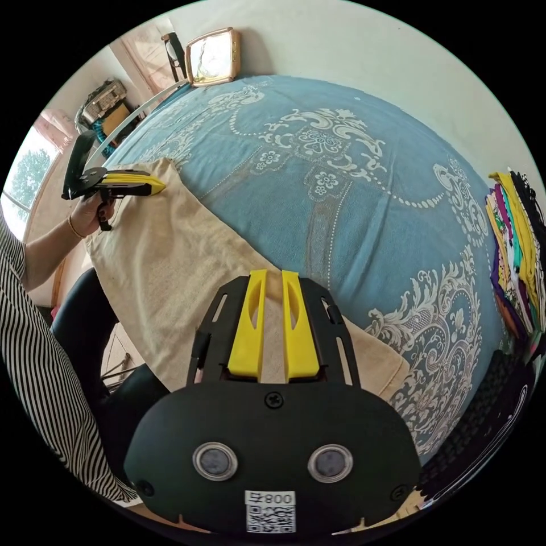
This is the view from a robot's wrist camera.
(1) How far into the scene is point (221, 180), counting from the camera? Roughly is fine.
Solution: Depth: 0.22 m.
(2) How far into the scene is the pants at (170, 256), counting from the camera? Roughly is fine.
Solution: Depth: 0.19 m.
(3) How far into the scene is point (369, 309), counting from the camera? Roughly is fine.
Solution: Depth: 0.17 m.
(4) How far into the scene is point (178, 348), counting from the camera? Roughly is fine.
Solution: Depth: 0.17 m.
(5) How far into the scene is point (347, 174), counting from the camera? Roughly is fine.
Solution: Depth: 0.20 m.
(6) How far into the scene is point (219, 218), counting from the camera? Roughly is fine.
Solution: Depth: 0.21 m.
